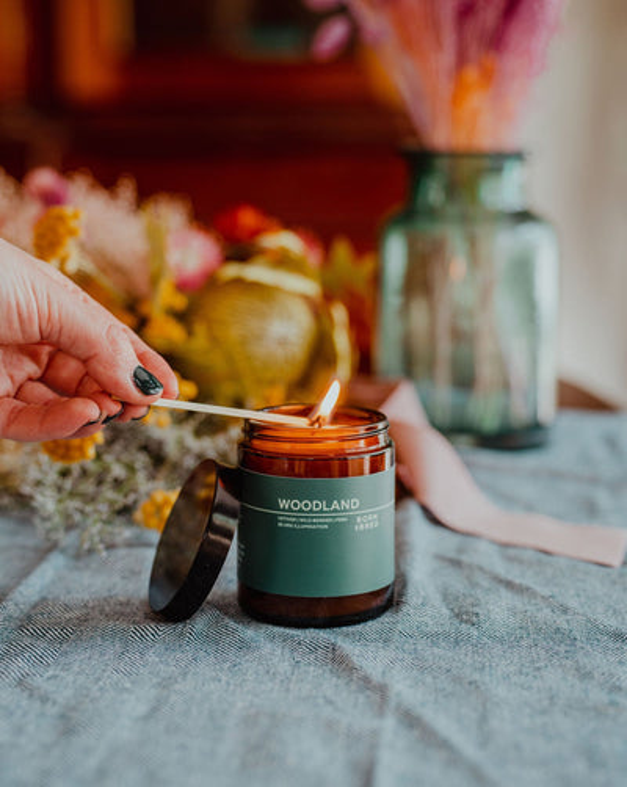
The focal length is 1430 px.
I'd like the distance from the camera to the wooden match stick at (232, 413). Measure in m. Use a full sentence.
The distance from the camera to the wooden match stick at (232, 413) is 0.607 meters.
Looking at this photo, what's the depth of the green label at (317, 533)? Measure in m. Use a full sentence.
The z-distance from the camera to the green label at (317, 533) is 0.599 meters.
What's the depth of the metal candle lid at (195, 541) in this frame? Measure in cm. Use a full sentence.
The metal candle lid at (195, 541) is at a depth of 63.8 centimeters.
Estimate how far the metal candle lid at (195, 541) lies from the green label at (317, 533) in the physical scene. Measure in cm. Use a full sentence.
In the real scene, the green label at (317, 533) and the metal candle lid at (195, 541) are separated by 6.8 centimeters, point to point.
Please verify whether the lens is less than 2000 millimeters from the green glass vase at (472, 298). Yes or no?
yes
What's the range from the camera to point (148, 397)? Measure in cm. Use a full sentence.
Seen from the camera, point (148, 397) lies at a depth of 61.6 centimeters.
